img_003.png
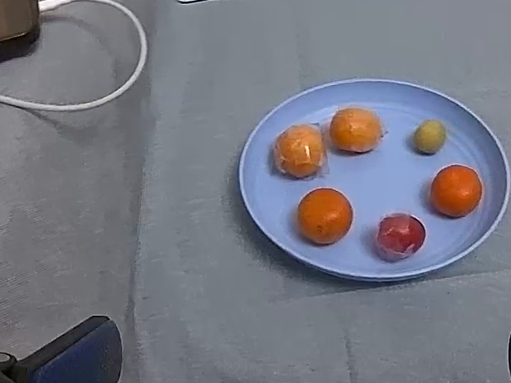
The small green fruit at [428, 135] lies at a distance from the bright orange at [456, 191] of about 64 mm.
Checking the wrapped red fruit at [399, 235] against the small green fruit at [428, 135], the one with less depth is the wrapped red fruit.
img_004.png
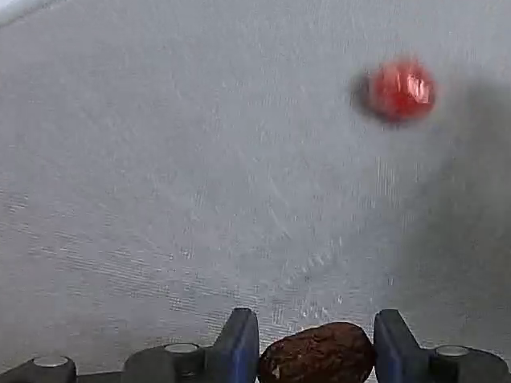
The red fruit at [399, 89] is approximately 32 mm in width.
